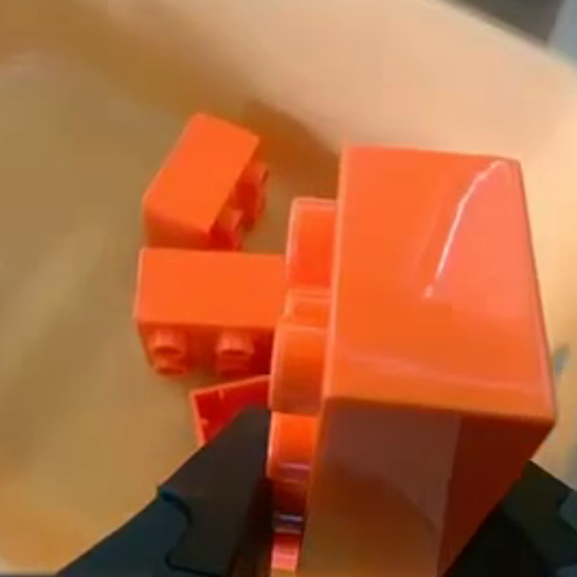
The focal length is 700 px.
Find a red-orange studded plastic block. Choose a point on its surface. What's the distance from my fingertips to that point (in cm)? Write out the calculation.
Where the fingertips would meet: pixel (350, 443), depth ≈ 11.0 cm
Red-orange studded plastic block: pixel (205, 194), depth ≈ 17.9 cm
Ahead = object depth − fingertip depth = 17.9 − 11.0 = 6.9 cm
Right of the fingertips ≈ -3.1 cm
Down from the fingertips ≈ -5.2 cm
Distance = √(ahead² + right² + down²) = √(6.9² + (-3.1)² + (-5.2)²) = 9.2 cm
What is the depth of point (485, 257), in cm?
6.8
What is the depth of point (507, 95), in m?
0.152
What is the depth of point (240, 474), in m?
0.080
